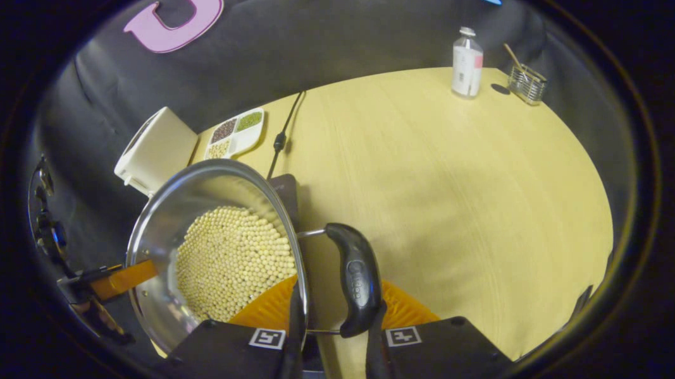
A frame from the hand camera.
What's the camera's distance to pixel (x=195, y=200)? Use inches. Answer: 8 inches
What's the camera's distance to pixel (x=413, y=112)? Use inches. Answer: 13 inches
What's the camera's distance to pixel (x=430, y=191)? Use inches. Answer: 10 inches
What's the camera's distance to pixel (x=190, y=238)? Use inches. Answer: 9 inches
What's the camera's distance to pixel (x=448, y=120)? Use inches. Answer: 12 inches
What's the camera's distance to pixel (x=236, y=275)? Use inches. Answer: 7 inches
